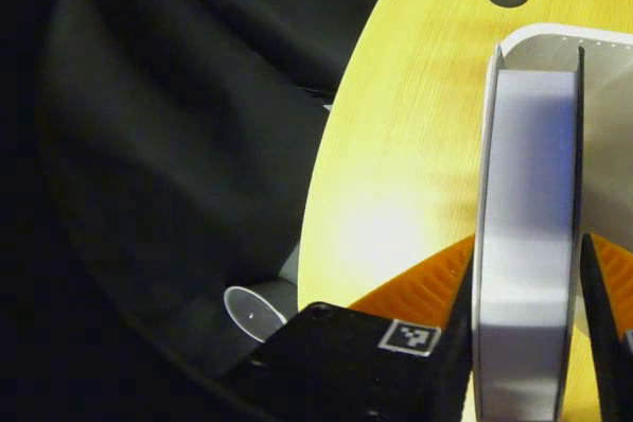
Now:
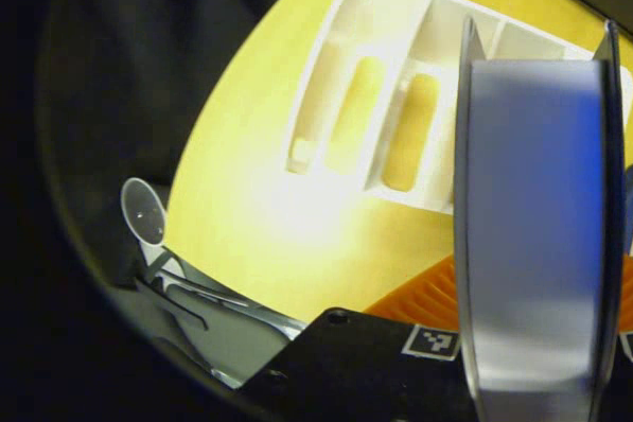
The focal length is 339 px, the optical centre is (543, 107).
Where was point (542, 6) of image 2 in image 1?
out of view
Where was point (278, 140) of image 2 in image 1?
hidden
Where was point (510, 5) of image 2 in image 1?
out of view
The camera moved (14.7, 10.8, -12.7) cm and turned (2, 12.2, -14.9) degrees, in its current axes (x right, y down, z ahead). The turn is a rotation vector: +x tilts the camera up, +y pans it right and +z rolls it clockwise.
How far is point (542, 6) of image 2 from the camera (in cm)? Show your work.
In image 1: out of view, so can't triangulate
Depth by eye ~ 60.1 cm
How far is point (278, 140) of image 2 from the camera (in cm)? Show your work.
In image 1: hidden, so can't triangulate
Depth by eye ~ 35.5 cm
